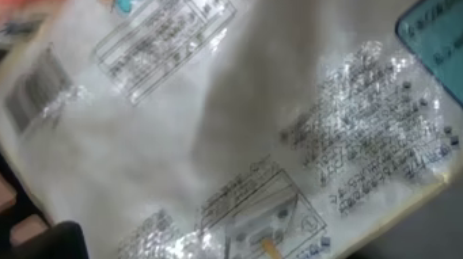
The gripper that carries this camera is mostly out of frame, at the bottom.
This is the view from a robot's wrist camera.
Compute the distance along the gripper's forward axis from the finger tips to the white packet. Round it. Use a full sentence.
The approach-axis offset between the TCP and the white packet is 3cm.
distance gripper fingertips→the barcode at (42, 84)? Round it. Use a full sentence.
The separation between the fingertips and the barcode at (42, 84) measures 9cm.
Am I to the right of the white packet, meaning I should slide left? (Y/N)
Y
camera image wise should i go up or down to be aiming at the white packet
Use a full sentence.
In image space, the end effector points at the white packet after moving up.
